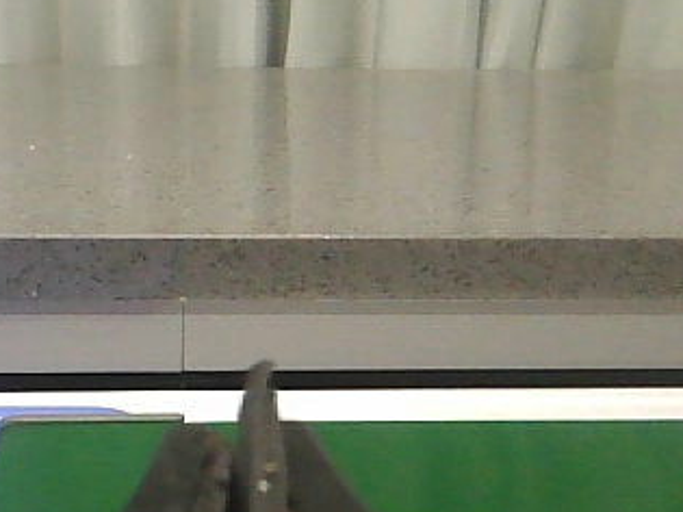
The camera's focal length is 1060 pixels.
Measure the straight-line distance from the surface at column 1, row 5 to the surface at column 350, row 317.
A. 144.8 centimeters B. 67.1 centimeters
B
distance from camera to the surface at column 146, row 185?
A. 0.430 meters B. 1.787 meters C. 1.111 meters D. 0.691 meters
D
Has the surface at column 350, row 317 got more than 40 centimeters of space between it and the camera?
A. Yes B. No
A
